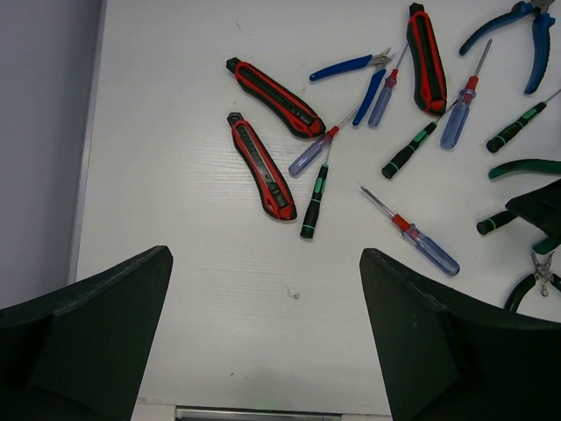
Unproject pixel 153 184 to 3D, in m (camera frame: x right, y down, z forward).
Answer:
(-0.163, -0.041, 0.452)

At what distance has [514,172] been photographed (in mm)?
442

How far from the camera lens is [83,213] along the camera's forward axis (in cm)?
45.0

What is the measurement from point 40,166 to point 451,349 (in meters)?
0.488

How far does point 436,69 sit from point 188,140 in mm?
340

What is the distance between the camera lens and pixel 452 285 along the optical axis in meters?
0.425

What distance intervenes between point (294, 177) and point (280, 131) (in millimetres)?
66

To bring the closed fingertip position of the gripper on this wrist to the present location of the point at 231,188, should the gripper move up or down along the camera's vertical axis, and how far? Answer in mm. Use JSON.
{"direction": "up", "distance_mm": 53}

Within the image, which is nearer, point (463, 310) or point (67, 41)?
point (463, 310)

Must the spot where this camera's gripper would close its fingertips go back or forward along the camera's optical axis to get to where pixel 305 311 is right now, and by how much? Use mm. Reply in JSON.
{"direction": "forward", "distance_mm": 277}

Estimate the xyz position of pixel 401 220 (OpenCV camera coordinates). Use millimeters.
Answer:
(154, 6, 424)

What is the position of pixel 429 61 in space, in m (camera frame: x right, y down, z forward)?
(0.201, -0.203, 0.447)

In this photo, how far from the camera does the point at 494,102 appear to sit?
17.89 inches

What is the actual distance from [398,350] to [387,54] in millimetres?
460

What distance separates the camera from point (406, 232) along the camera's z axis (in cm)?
42.2

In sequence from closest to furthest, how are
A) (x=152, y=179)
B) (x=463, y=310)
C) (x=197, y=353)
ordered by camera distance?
1. (x=463, y=310)
2. (x=197, y=353)
3. (x=152, y=179)

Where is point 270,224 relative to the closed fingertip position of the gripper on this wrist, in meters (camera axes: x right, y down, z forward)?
(-0.003, -0.006, 0.292)

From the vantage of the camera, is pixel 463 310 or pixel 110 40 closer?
pixel 463 310

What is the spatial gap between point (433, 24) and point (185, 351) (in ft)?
1.800

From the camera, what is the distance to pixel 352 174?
0.447 metres

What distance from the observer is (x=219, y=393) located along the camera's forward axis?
416 millimetres

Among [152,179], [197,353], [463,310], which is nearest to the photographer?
[463,310]

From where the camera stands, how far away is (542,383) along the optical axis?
53 mm

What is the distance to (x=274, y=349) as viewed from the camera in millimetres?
421

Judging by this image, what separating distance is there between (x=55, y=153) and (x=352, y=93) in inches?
15.79

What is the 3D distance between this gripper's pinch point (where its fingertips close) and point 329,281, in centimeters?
29.7
